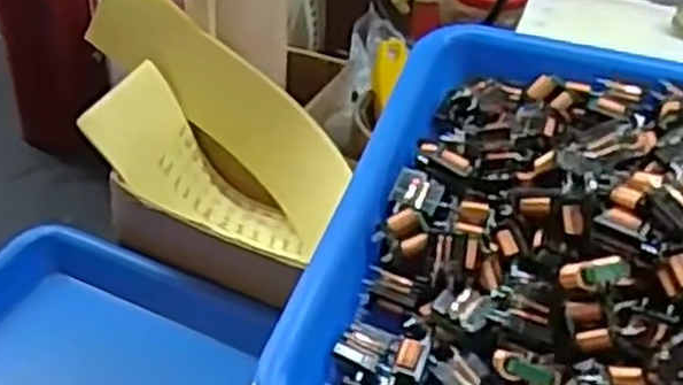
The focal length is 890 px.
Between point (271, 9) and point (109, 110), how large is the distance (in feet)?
0.414

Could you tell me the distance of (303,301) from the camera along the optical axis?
34.9 centimetres

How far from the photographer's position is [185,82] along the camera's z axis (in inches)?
23.64

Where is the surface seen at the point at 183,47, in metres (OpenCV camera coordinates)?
(-0.107, -0.098, 0.590)

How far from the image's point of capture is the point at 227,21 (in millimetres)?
578

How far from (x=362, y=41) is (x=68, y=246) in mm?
262

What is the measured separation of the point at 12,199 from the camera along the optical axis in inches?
26.22

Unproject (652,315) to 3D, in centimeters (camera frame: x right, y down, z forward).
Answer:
(11.0, 4.5, 35.1)

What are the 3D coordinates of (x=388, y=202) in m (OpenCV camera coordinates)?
(0.019, 0.005, 0.389)

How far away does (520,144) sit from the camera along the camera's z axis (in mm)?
394

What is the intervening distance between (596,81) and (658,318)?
137 millimetres

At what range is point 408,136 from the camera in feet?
1.380

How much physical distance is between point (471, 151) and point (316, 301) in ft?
0.356

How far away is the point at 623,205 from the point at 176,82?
1.108 ft

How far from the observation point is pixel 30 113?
68.2 cm

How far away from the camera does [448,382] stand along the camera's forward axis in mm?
342

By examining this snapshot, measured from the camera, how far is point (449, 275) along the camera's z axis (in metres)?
0.360
